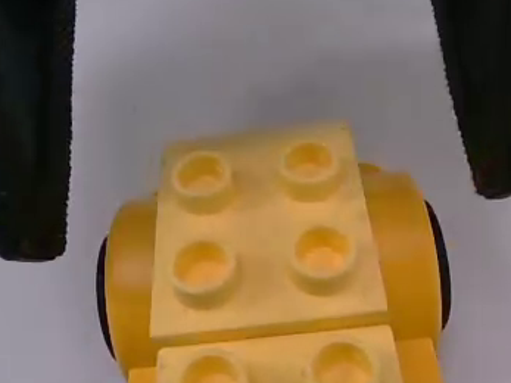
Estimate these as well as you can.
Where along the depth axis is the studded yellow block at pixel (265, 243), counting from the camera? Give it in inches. 3.4
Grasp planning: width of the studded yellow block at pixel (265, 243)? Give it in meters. 0.032
